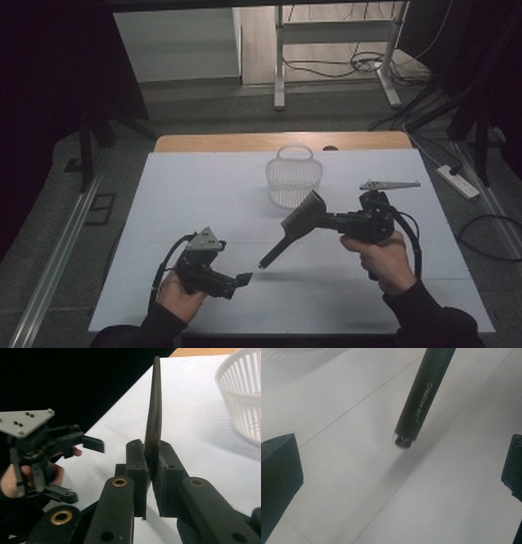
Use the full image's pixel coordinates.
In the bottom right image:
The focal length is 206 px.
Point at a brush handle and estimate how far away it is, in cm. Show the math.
Location: (422, 394)
Edge pixels: (411, 389), (433, 399)
Size in pixels = sqrt((433 - 411)**2 + (399 - 389)**2) = 24 px
Real size ~ 1.8 cm
Depth = focal length * real size / size in pixels = 206 * 1.8 / 24 = 15.5 cm
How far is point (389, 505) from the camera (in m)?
0.18
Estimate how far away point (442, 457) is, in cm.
21.2
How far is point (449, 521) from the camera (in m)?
0.18
